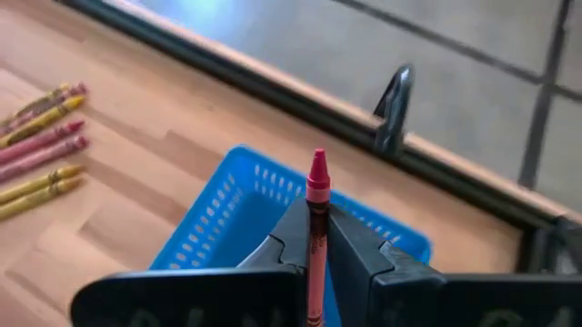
Out of the red-maroon crayon seen at (316,195) and the blue basket seen at (227,226), closest to the camera is the red-maroon crayon.
Out of the spot at pixel (101,263) and the spot at pixel (450,131), closest to the camera is the spot at pixel (101,263).
Out of the spot at pixel (367,136) and the spot at pixel (192,257), closest to the camera is the spot at pixel (192,257).
Out of the spot at pixel (544,267) and the spot at pixel (306,62), closest to the camera is the spot at pixel (544,267).
The distance from the camera to the spot at pixel (491,240) is 0.255m.
Straight-line distance, the red-maroon crayon seen at (316,195) to the blue basket seen at (227,226): 0.158m.
As the crow flies, the spot at pixel (491,240) to the spot at pixel (306,62) is 1.264m.
